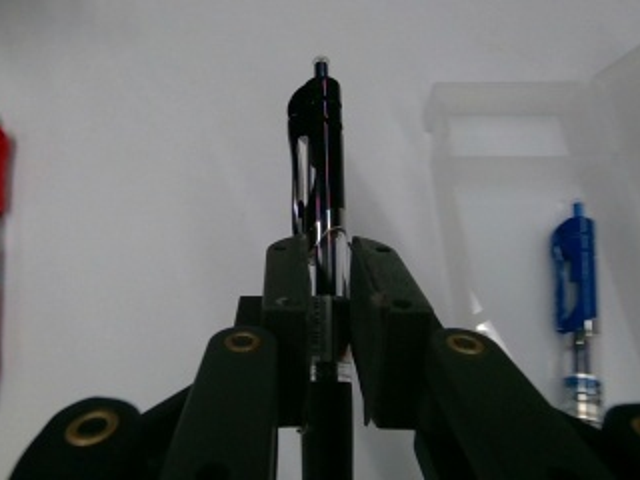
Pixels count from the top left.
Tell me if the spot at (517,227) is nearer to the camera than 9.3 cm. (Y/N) N
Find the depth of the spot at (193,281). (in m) Roughly 0.178 m from the viewpoint.
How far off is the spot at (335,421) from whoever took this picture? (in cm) Around 8.2 cm.
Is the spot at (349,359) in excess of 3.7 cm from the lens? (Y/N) Y
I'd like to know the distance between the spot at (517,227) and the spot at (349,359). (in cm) approx 13.9 cm
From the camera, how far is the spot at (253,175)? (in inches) That's 7.9 in.
